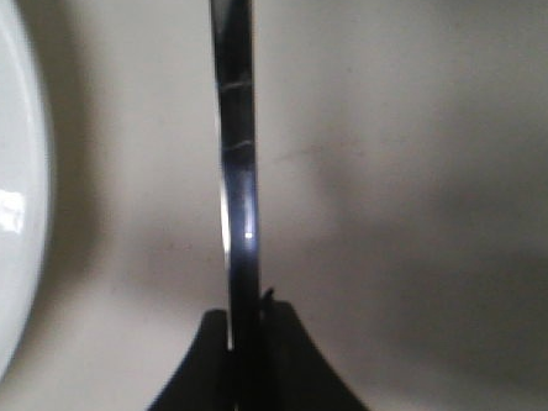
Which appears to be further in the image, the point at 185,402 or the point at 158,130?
the point at 158,130

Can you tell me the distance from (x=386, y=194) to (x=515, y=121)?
33mm

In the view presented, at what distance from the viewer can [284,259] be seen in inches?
6.00

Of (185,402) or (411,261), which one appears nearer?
(185,402)

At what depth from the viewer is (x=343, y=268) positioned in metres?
0.151

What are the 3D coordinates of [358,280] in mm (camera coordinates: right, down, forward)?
(21, 18, 151)

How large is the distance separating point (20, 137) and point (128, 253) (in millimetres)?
40

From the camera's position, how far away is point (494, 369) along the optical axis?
150 mm

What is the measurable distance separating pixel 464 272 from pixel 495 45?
53 mm

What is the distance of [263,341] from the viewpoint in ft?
0.328

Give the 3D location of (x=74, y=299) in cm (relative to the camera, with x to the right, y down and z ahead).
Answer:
(-5.3, 2.5, 15.9)

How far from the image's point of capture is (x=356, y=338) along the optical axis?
153 mm

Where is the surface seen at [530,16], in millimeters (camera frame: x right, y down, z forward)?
(57, -42, 139)

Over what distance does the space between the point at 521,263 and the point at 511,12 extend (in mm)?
57

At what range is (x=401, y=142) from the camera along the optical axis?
5.74 inches

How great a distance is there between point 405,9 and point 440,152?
3.4 cm

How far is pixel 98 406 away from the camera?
0.539ft

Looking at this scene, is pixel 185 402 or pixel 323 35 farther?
pixel 323 35

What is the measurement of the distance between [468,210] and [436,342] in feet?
0.108

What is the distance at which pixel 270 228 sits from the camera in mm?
151

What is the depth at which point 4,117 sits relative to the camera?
0.152 metres
